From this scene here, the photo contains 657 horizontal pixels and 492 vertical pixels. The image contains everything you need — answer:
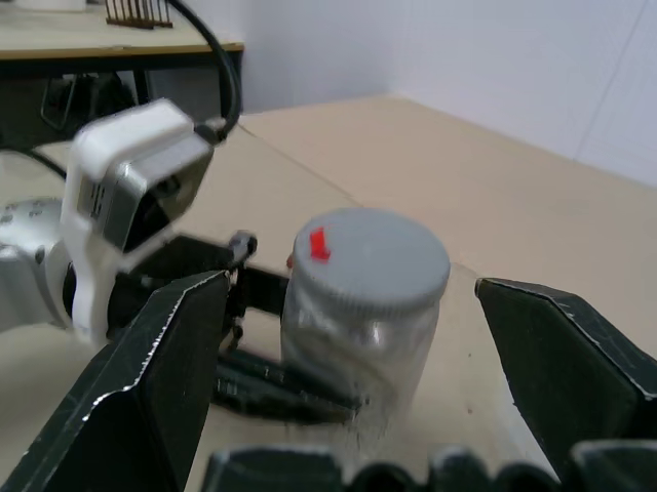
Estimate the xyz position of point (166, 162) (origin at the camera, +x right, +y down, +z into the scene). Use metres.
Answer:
(-0.054, -0.029, 0.142)

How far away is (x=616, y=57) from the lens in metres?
0.567

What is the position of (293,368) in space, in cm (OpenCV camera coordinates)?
(-1.1, 4.7, 15.5)

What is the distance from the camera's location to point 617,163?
0.608m

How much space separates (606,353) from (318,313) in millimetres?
87

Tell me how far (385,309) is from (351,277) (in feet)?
0.049

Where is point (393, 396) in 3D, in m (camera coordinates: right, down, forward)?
(0.027, 0.057, 0.154)

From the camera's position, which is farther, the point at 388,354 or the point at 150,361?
the point at 388,354

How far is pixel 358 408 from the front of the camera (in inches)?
5.99

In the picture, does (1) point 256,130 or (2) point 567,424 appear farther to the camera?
(1) point 256,130

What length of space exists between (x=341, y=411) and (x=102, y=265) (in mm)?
108

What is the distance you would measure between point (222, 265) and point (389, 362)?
85 mm

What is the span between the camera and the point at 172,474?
66 mm

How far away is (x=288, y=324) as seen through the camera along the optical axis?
151 mm

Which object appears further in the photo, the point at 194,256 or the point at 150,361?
the point at 194,256

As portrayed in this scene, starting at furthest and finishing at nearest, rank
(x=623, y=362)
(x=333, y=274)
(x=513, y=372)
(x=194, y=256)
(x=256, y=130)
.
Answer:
(x=256, y=130)
(x=194, y=256)
(x=333, y=274)
(x=513, y=372)
(x=623, y=362)

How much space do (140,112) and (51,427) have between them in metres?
0.123

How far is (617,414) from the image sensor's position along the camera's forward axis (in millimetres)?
60

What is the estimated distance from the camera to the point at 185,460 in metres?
0.070

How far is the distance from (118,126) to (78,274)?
61 millimetres

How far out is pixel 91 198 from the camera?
14.0 centimetres

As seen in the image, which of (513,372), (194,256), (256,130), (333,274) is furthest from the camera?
(256,130)

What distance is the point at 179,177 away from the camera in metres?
0.150
